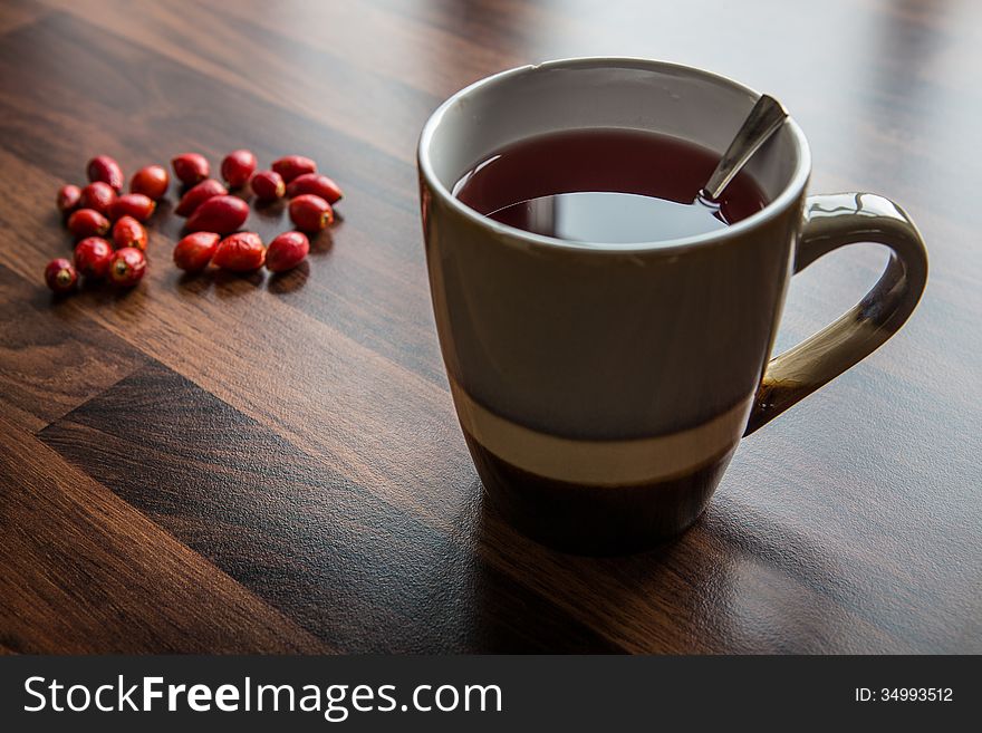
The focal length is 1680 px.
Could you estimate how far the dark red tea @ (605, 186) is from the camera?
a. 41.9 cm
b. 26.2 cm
a.
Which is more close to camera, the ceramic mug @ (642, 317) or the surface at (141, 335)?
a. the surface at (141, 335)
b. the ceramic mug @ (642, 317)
b.
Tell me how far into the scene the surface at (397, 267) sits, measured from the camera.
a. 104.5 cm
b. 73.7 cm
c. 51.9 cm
c.
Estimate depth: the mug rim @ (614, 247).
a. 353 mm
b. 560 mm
a.
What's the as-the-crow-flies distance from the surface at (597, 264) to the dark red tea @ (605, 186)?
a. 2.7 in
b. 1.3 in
a.
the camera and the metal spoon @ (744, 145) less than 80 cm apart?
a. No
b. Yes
b.
